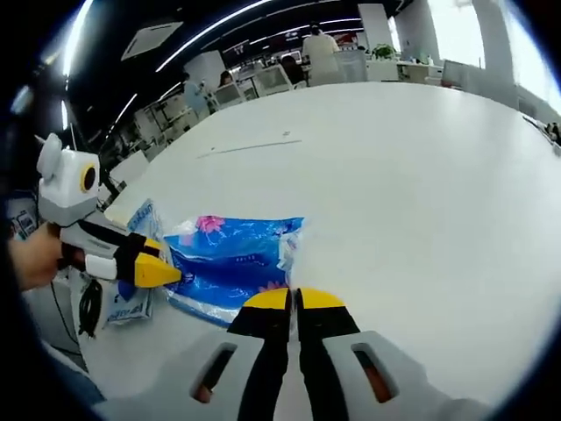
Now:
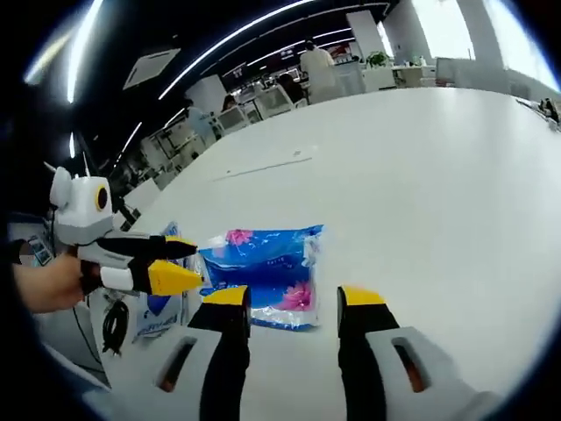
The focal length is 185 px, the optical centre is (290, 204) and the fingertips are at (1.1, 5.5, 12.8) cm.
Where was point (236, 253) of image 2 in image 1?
[205, 241]
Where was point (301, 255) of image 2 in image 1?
[275, 256]
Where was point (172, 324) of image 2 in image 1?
[139, 313]
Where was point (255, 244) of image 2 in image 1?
[226, 233]
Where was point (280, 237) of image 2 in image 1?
[253, 227]
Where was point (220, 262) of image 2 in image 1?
[185, 252]
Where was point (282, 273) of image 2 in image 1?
[253, 271]
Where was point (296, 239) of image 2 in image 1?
[271, 232]
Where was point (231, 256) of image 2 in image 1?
[199, 245]
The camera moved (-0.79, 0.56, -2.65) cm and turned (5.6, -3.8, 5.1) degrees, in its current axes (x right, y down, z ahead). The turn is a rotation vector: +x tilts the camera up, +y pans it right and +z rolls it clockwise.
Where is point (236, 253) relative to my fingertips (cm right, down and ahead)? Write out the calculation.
Match in image 1: (205, 241)
Lens distortion: too large to triangulate
Estimated depth ~ 20.2 cm
Right of the camera ~ -6.2 cm
Down from the camera ~ 5.6 cm
From the fingertips = (right, down, depth) - fingertips = (-6.2, 5.6, 20.2) - (1.1, 5.5, 12.8) = (-7.3, 0.1, 7.4) cm
Between the fingers? no
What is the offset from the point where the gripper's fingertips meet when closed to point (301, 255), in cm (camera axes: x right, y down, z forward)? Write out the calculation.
Match in image 1: (275, 256)
Lens distortion: small
With the camera's turn undone = (275, 256) rotated by (-5.6, 3.8, -5.1) degrees = (293, 277)
Disparity in y = 277 - 255 = 22 px
Pixels from centre = 277 - 204 = 73 px
Depth = (focal length * move down - pixels from centre * move ahead) / disparity = (185 * 0.56 - 73 * (-2.65)) / 22 = (103.6 - (-193.45)) / 22 = 297.05 / 22 = 13.5 cm
Right of the camera = (x - centre x) * depth / focal length = (301 - 290) * 13.5 / 185 = 0.8 cm
Down from the camera = (y - centre y) * depth / focal length = (255 - 204) * 13.5 / 185 = 3.7 cm
From the fingertips = (right, down, depth) - fingertips = (0.8, 3.7, 13.5) - (1.1, 5.5, 12.8) = (-0.3, -1.8, 0.7) cm
Between the fingers? maybe
